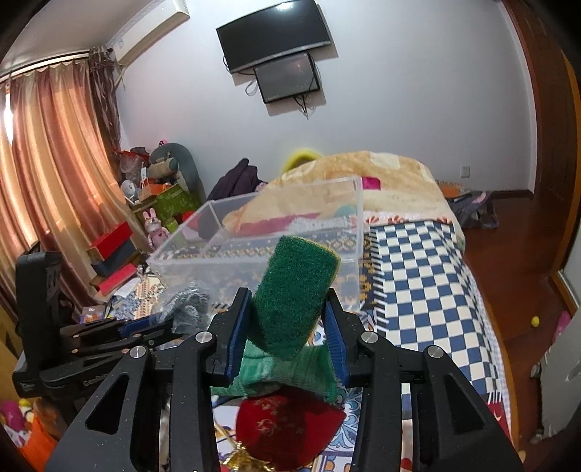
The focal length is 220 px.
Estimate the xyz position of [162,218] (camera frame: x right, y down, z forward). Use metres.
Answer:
(-0.941, -0.171, 1.562)

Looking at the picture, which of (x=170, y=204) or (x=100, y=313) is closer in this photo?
(x=100, y=313)

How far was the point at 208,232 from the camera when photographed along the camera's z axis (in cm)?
36.3

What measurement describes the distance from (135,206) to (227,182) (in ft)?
3.564

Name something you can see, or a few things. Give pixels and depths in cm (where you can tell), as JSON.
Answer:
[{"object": "folded blanket", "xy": [363, 182]}, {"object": "bin", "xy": [261, 251]}, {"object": "red pouch", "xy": [287, 428], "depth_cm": 11.3}]

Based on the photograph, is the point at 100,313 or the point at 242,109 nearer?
the point at 100,313

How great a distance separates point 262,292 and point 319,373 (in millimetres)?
80

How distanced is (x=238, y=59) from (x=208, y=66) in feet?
0.973

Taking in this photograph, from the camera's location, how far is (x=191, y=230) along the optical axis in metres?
0.327

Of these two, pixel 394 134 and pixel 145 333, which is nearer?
pixel 145 333

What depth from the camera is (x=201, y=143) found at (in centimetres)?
165.2

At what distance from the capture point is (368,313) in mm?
194

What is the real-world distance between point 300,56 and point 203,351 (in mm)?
1592

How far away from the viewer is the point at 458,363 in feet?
0.385

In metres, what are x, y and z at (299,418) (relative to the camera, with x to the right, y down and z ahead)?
(0.011, 0.126, 0.122)

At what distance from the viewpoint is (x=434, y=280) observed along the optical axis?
0.193 metres

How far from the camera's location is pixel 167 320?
0.559 feet

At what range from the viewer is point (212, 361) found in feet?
0.214
